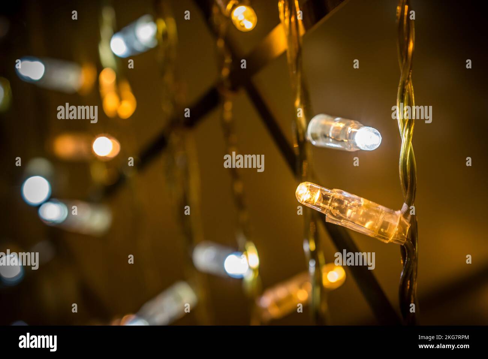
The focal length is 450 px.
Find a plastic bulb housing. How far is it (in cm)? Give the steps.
Location: (354, 212)
Opposite edges: (297, 190), (406, 233)
Size in the image = √((406 - 297)² + (233 - 190)²) = 117 px
Physical size ≈ 2.7 cm
Distance = focal length × physical size / size in the image = 450 × 2.7 / 117 = 10.4 cm
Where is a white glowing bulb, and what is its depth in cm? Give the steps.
Location: (341, 134)
Opposite edges: (307, 127), (380, 140)
Size in the image = √((380 - 307)² + (140 - 127)²) = 74 px
Physical size ≈ 1.7 cm
Distance = focal length × physical size / size in the image = 450 × 1.7 / 74 = 10.3 cm
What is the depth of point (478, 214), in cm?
13.2
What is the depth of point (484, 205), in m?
0.131
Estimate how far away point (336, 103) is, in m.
0.139
